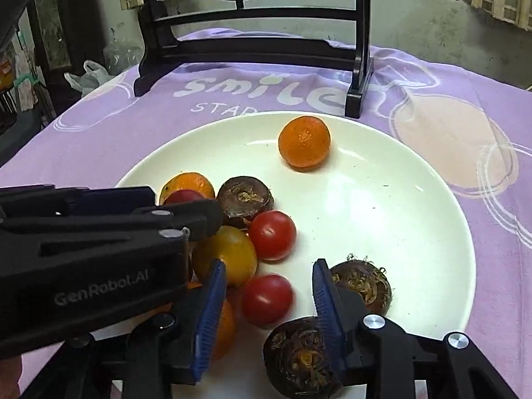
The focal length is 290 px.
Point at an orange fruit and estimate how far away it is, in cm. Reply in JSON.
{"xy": [306, 137], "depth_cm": 22.4}
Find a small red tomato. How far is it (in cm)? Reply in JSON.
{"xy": [269, 294], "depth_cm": 14.1}
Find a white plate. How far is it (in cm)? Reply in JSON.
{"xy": [376, 203], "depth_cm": 20.9}
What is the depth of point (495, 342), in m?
0.123
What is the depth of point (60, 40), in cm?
106.4
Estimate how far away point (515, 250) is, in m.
0.159
